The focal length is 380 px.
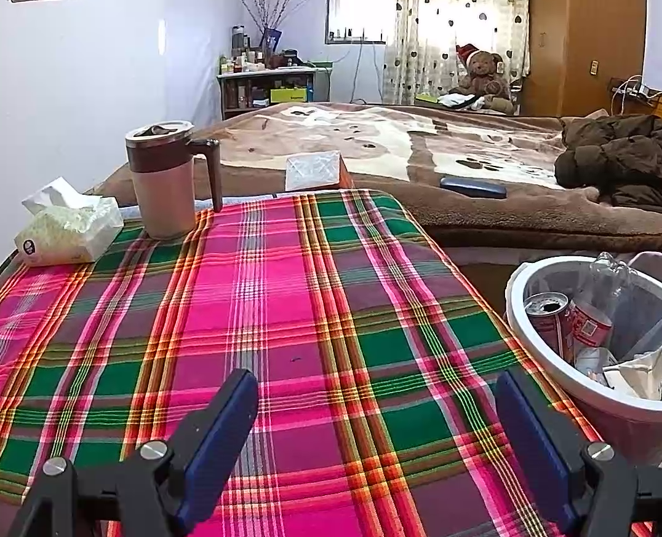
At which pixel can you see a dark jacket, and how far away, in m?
[640,164], 0.688 m

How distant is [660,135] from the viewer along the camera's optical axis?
730 mm

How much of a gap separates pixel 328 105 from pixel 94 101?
1168 mm

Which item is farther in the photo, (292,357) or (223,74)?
(223,74)

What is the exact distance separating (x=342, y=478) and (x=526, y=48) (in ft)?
9.296

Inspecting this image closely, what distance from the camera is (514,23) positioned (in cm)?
201.5

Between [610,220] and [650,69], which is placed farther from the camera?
[650,69]

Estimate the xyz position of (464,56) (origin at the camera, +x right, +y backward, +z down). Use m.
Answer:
(0.911, -2.281, -1.531)

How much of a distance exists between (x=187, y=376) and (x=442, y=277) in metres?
0.243

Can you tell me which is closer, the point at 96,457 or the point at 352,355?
the point at 96,457

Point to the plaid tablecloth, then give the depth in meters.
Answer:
[271,330], 0.297 meters

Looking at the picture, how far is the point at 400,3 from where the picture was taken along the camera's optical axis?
2.168m

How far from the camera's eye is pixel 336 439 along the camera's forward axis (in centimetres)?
20.9

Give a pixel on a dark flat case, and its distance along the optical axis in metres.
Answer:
[474, 187], 0.759 metres

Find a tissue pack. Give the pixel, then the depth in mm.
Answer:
(71, 231), 372 mm

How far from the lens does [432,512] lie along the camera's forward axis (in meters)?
0.161

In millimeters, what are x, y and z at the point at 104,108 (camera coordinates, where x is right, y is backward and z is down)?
(-1052, -1393, -720)

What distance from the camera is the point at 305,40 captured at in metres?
2.482

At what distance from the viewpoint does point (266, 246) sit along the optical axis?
0.423 metres

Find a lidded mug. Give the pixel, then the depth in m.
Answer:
[166,182], 0.410 m

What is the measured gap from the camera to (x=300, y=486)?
18.1cm

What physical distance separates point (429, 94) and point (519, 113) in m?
0.682
